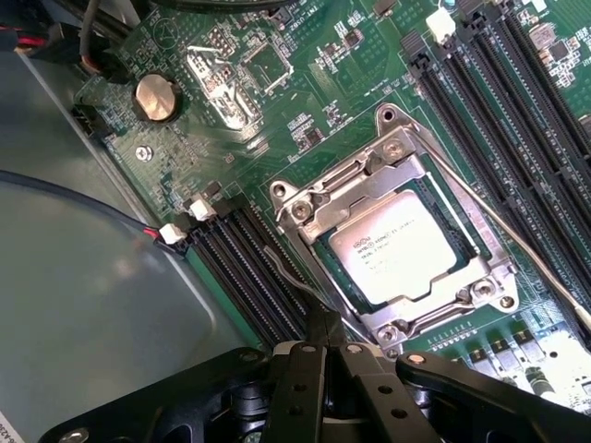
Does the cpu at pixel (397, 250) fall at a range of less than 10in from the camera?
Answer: Yes.
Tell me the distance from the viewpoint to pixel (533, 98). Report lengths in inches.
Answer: Approx. 5in.
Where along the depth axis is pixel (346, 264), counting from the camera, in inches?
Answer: Approx. 6in.
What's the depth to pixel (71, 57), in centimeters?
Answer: Approx. 15cm.
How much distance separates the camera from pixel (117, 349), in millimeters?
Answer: Approx. 133mm.
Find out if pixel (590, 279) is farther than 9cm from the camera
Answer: Yes.
